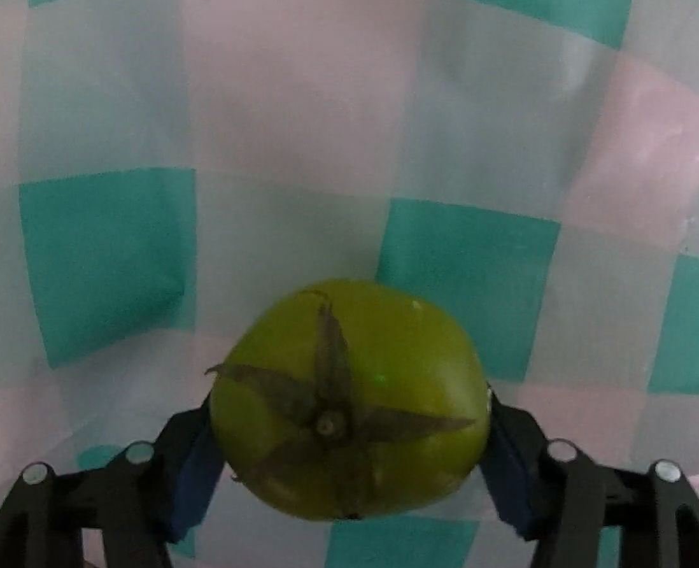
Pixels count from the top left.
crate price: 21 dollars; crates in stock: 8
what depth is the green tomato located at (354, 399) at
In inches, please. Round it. 3
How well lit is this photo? Rather dim, with soft shadows
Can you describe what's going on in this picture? A green tomato with its dried, star-shaped calyx facing the camera sits between two black gripper fingers. Behind it is a checked covering in teal, pale pink and grey.
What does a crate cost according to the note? 21 dollars
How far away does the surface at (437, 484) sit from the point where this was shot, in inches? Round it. 3
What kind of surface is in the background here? It is a slightly wrinkled, checked sheet that looks like a tablecloth.
